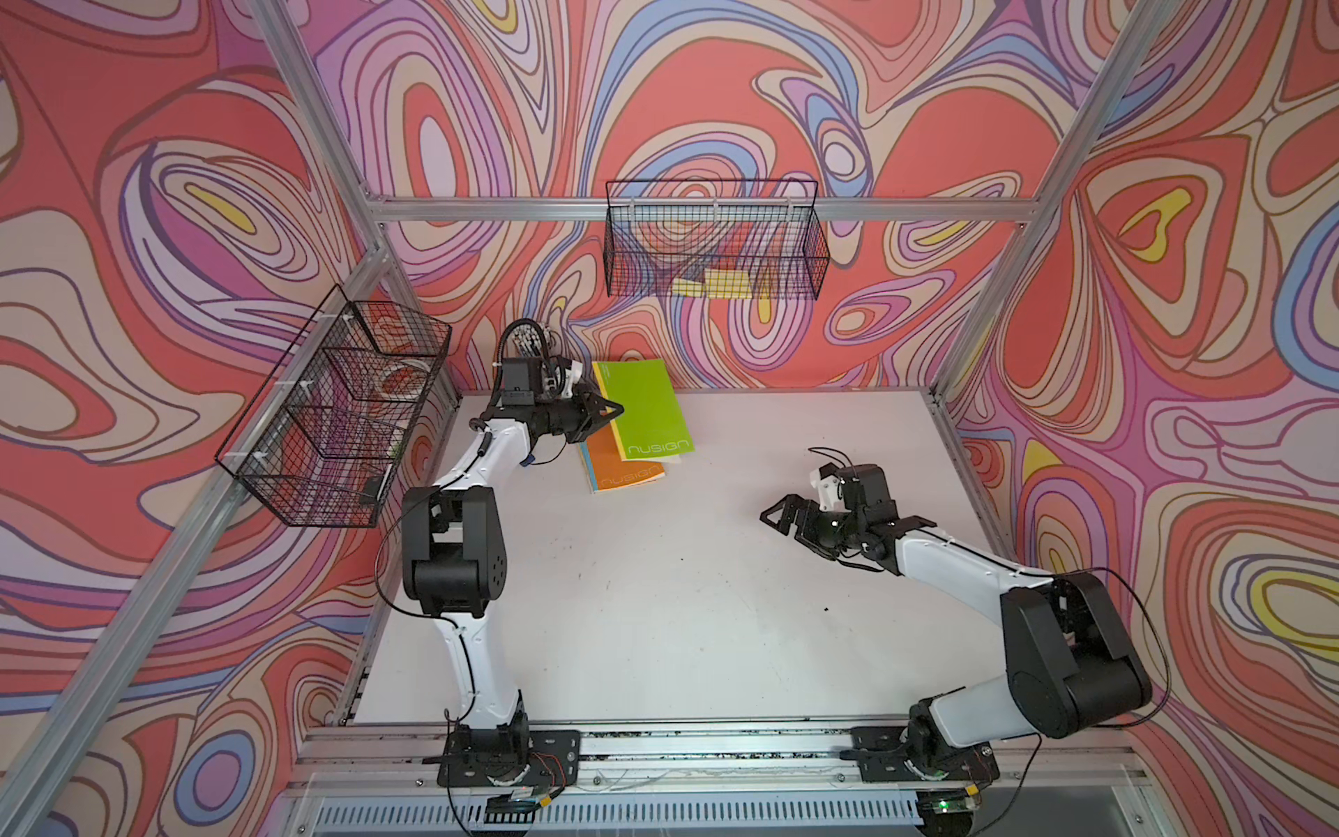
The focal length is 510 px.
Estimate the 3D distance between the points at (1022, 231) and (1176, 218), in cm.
27.6
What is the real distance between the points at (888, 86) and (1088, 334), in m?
0.51
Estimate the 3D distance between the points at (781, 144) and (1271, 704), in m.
0.98
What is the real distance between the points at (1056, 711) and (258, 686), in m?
0.93
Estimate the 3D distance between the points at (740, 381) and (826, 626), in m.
0.60
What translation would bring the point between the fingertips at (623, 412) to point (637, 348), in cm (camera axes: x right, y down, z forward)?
0.7, -16.0, 24.7
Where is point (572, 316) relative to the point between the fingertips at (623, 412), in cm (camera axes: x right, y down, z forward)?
-12.5, -21.6, 17.5
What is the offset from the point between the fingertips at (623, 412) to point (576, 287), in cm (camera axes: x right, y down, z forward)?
-11.0, -26.5, 13.2
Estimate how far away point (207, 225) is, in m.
0.61
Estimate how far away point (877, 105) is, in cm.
81.5
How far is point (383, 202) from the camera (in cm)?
88.2
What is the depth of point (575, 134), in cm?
84.5
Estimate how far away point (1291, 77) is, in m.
0.56
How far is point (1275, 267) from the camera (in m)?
0.56
